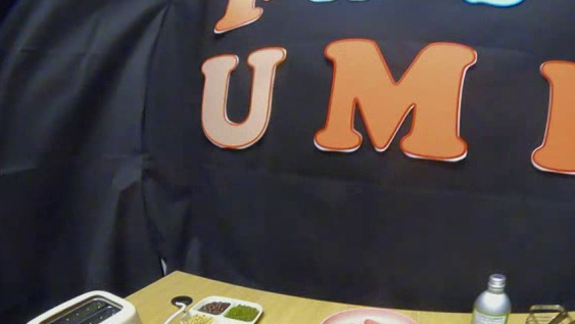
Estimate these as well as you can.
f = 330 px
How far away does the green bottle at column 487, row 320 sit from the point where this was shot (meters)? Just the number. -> 0.383
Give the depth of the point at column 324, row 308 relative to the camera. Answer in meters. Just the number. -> 0.707
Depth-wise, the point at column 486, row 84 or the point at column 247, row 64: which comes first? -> point at column 486, row 84
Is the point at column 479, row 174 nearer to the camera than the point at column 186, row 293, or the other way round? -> point at column 479, row 174
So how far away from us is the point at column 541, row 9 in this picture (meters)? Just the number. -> 0.584
